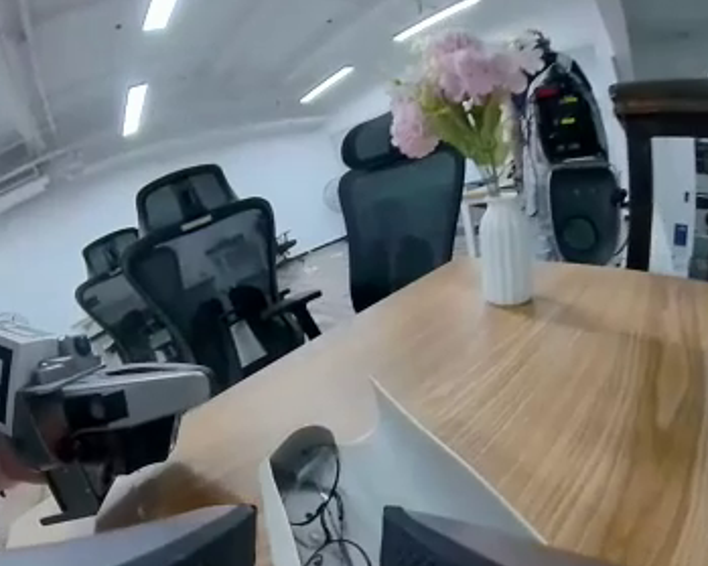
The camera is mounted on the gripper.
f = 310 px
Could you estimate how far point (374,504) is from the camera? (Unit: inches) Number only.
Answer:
5.9
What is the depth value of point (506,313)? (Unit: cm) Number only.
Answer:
35.2
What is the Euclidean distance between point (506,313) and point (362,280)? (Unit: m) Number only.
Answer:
0.828
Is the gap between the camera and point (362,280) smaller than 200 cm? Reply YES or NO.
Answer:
YES
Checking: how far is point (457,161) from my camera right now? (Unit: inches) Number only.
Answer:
32.5
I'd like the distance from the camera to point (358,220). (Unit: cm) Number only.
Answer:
114.4
